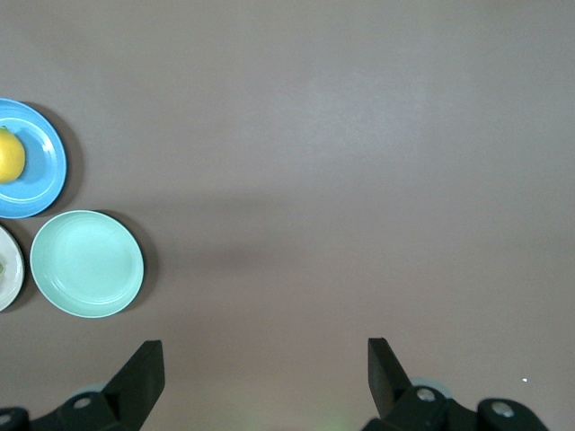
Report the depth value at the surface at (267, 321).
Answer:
65.7 cm
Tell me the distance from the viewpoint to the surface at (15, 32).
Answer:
56.6 cm
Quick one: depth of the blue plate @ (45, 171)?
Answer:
59.8 cm
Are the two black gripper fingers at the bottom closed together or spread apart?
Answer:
They are spread apart with a wide gap between them.
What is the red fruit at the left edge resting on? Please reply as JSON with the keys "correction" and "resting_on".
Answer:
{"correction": "The fruit is yellow, not red", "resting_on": "a blue plate"}
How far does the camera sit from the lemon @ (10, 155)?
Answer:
55.1 cm
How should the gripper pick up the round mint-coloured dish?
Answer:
Grip it gently by the rim.
